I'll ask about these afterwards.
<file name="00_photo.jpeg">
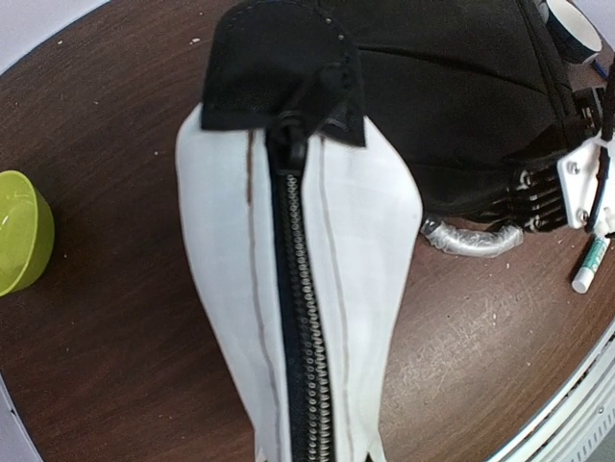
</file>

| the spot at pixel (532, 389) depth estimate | 25 centimetres. |
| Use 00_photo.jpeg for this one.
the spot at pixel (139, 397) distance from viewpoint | 22 centimetres. |
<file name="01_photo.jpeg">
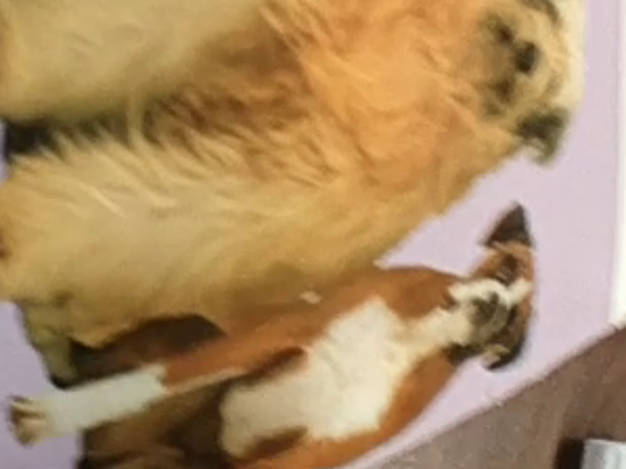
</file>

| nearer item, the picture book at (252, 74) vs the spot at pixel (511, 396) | The picture book at (252, 74). |
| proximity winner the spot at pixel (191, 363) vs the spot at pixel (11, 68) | The spot at pixel (11, 68). |
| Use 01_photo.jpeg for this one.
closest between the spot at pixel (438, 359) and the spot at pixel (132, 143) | The spot at pixel (132, 143). |
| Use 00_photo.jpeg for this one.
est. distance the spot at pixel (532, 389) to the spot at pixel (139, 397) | 37 centimetres. |
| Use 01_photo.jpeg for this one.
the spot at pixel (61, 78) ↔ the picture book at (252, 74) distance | 3 centimetres. |
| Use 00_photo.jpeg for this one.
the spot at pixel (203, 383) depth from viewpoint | 23 centimetres. |
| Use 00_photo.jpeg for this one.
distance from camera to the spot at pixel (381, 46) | 24 centimetres. |
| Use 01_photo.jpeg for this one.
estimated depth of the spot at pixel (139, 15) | 8 centimetres. |
